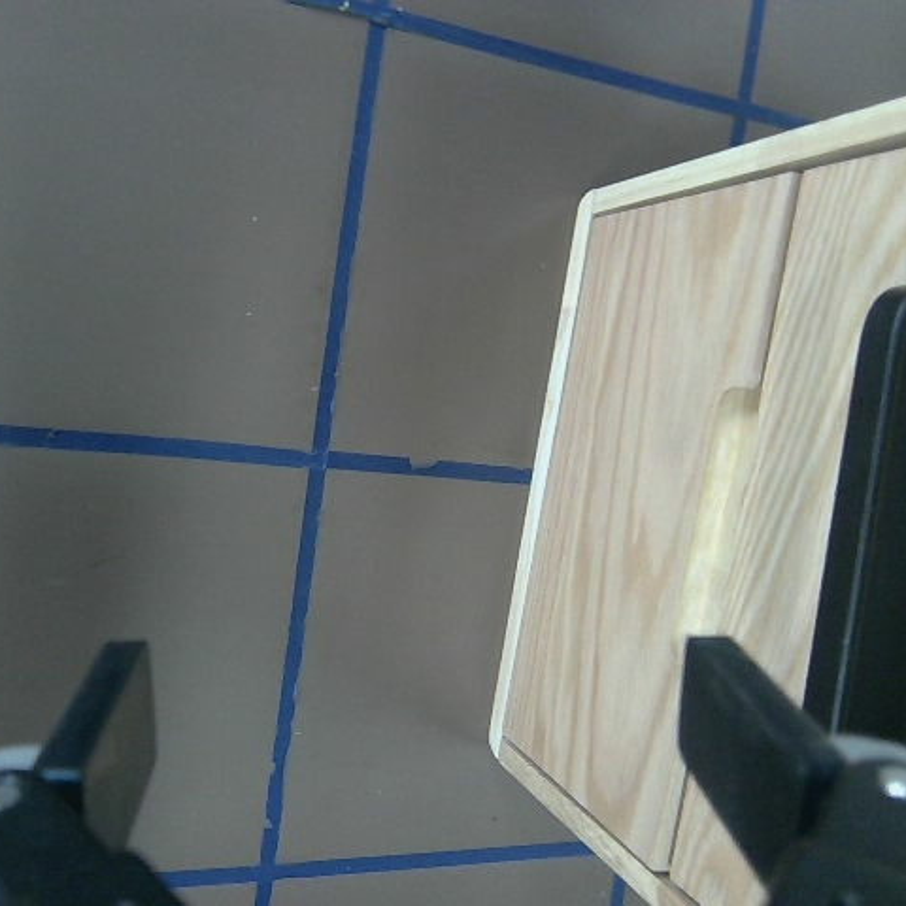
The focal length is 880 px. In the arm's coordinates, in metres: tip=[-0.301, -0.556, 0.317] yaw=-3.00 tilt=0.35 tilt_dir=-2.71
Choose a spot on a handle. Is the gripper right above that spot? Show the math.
Handle: at (893, 527)
Where the gripper would land: (184, 465)
Offset right in the picture ≈ 0.182 m
Offset up in the picture ≈ 0.000 m
Picture right, in the arm's axes = (cos(yaw), sin(yaw)) = (cos(-3.00), sin(-3.00)) = (-0.990, -0.141)
Picture up, in the arm's axes = (-sin(yaw), cos(yaw)) = (0.141, -0.990)
Move = offset right × picture right + offset up × picture up = 0.182 × (-0.990, -0.141) + 0.000 × (0.141, -0.990) = (-0.180, -0.026) m
Target = tip + move = (-0.301, -0.556) + (-0.180, -0.026) = (-0.481, -0.582) m
Distance to move = √((-0.180)² + (-0.026)²) = 0.182 m
Lined up (within 0.02 m)? 0.182 ≥ 0.02, so no
